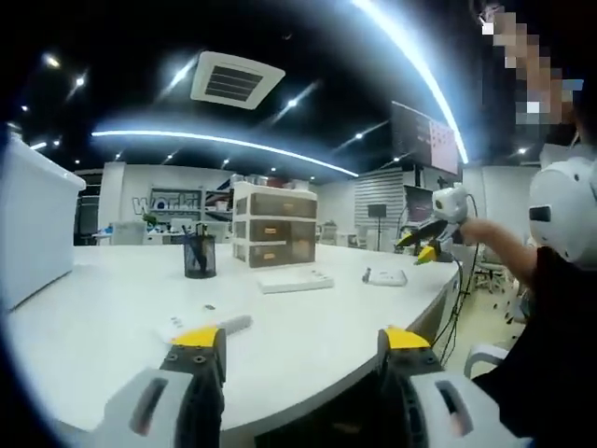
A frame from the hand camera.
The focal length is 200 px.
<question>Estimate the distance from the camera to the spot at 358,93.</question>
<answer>Along the camera's viewing axis, the spot at 358,93 is 2.238 m out.</answer>
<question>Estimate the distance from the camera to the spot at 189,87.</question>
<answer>Along the camera's viewing axis, the spot at 189,87 is 1.828 m out.</answer>
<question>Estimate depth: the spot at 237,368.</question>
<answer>The camera is separated from the spot at 237,368 by 0.135 m.</answer>
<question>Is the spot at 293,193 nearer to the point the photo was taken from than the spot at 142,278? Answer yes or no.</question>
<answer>No</answer>
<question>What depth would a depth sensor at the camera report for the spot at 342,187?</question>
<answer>The distance between the lens and the spot at 342,187 is 5.919 m.</answer>
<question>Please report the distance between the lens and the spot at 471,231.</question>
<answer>The distance from the camera to the spot at 471,231 is 0.315 m.</answer>
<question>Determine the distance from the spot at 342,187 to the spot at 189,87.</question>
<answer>A straight line from the spot at 342,187 to the spot at 189,87 would be 5.011 m long.</answer>
